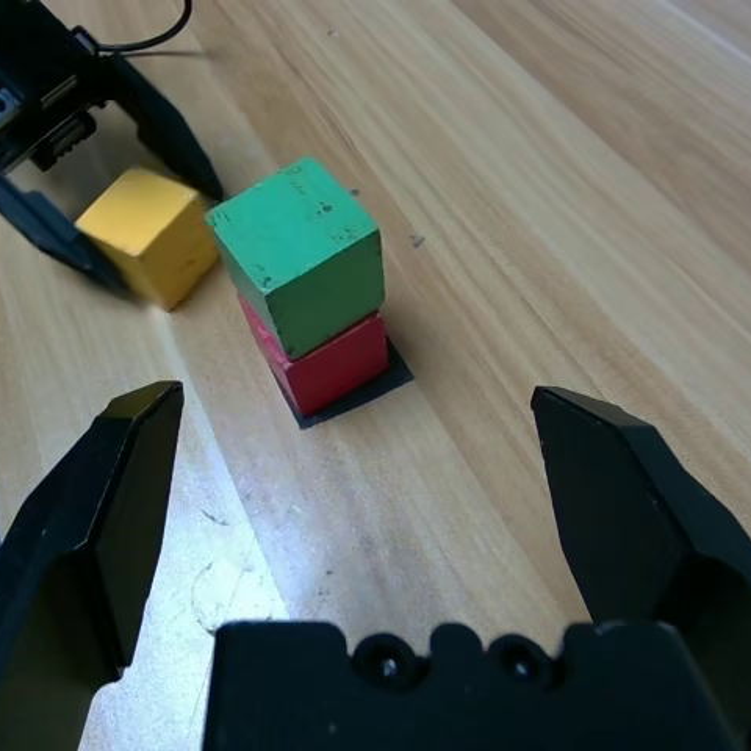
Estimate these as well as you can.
Measured from the camera, the closer of the yellow block located at (146,219) and the green block located at (299,241) is the green block.
The width across the yellow block located at (146,219) works out to six centimetres.
The camera is separated from the red block located at (316,379) by twenty-three centimetres.
